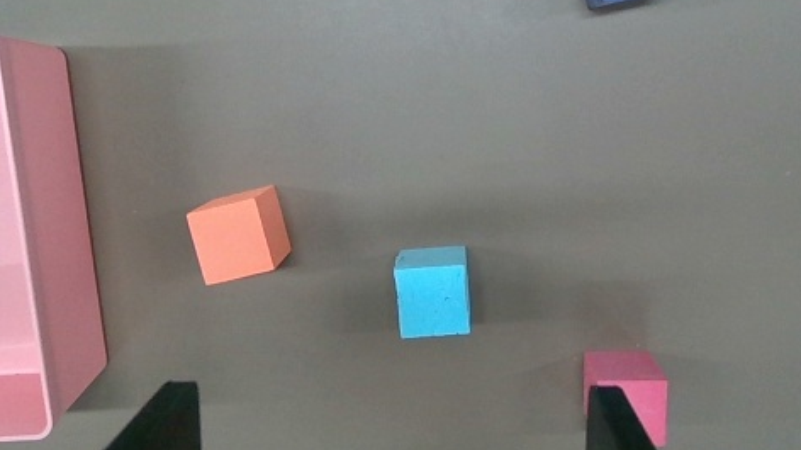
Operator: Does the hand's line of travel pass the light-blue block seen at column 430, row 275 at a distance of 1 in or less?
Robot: No.
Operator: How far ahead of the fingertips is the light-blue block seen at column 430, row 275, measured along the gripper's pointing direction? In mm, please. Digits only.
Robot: 359
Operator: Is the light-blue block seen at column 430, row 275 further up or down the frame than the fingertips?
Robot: Up.
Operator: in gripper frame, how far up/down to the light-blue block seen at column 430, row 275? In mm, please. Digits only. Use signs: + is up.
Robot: -69
